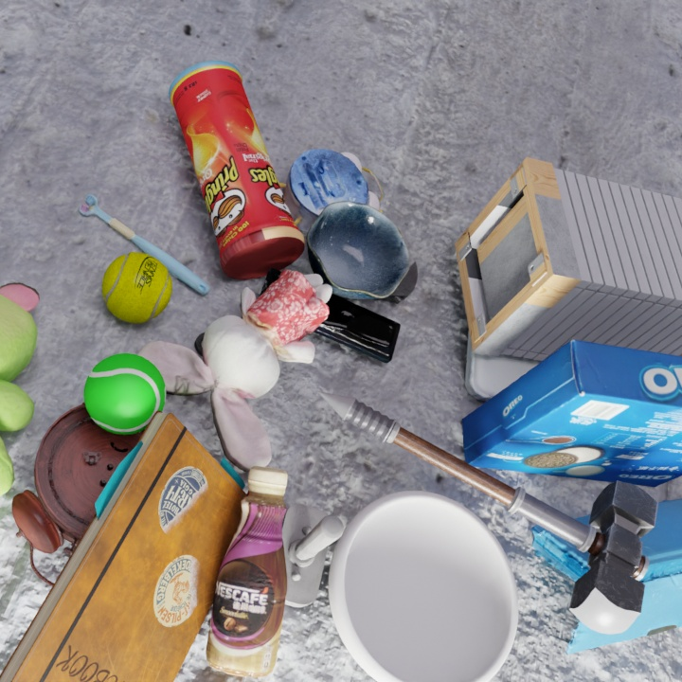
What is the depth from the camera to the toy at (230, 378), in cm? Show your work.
Edge pixels: (171, 393), (328, 285)
True size parallel to the image plane ≈ 17.7 cm
Size in pixels = √((328 - 171)² + (393 - 285)²) = 191 px
Focal length ≈ 870 px
Depth = focal length · true size / size in pixels = 870 · 17.7 / 191 = 80.6 cm
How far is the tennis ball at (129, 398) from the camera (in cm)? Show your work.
Edge pixels: (83, 393), (166, 393)
True size parallel to the image plane ≈ 6.6 cm
Size in pixels = 166 - 83 = 83 px
Depth = focal length · true size / size in pixels = 870 · 6.6 / 83 = 69.2 cm
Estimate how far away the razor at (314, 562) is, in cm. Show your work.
Edge pixels: (318, 509), (292, 607)
True size parallel to the image plane ≈ 8.6 cm
Size in pixels = √((318 - 292)² + (607 - 509)²) = 101 px
Depth = focal length · true size / size in pixels = 870 · 8.6 / 101 = 74.1 cm
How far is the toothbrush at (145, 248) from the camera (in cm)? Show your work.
Edge pixels: (83, 202), (209, 288)
True size parallel to the image plane ≈ 15.3 cm
Size in pixels = √((209 - 83)² + (288 - 202)²) = 153 px
Depth = focal length · true size / size in pixels = 870 · 15.3 / 153 = 87.0 cm
